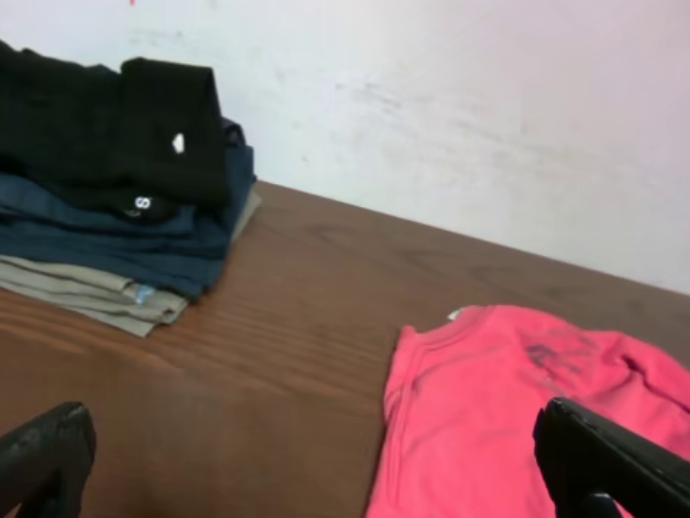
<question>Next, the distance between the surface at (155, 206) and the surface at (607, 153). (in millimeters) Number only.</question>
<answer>563</answer>
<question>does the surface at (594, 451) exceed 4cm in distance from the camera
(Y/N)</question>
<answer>Y.</answer>
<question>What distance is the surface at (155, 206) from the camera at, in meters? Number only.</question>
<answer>0.341</answer>
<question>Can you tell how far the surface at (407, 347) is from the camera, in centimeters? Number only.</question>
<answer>40.8</answer>
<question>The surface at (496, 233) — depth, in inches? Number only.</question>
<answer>26.6</answer>
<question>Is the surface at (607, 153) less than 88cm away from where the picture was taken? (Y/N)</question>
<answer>Y.</answer>
